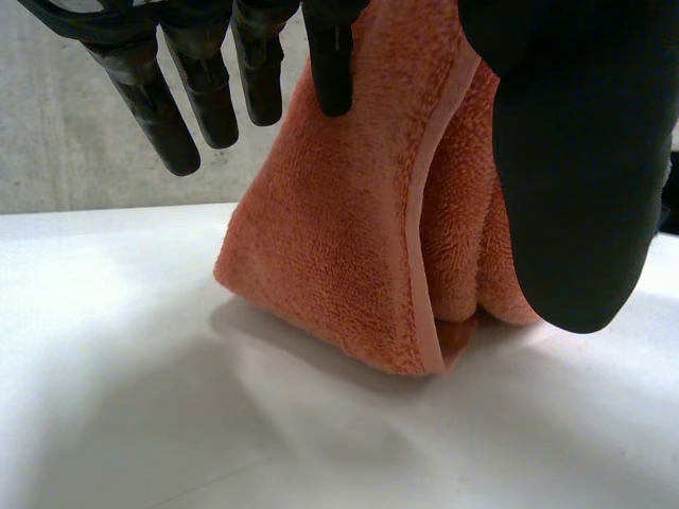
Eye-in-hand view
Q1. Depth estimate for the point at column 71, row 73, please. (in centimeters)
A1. 51.5 cm

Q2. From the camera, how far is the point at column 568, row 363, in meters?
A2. 0.211 m

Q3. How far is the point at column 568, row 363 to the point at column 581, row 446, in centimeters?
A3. 6.4 cm

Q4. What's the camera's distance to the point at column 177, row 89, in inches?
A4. 23.0 in

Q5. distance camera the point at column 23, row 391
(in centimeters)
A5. 17.1 cm

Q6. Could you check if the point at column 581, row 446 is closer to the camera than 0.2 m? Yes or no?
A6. yes

